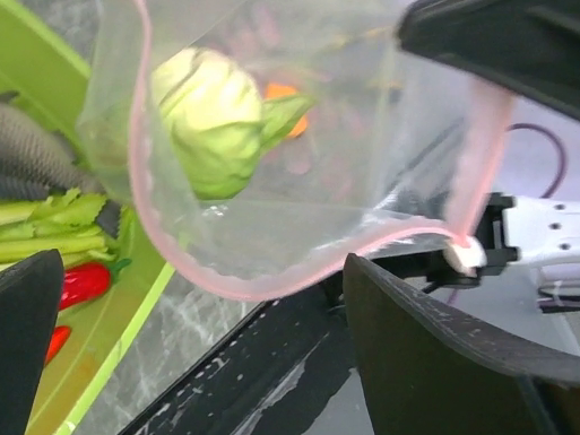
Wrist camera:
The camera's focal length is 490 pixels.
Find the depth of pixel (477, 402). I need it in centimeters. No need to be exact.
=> The depth is 8 centimeters.
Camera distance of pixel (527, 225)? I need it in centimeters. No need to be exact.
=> 45 centimeters, roughly.
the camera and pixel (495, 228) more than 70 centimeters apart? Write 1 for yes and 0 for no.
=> 0
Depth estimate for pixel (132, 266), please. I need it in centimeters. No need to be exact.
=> Its depth is about 35 centimeters.
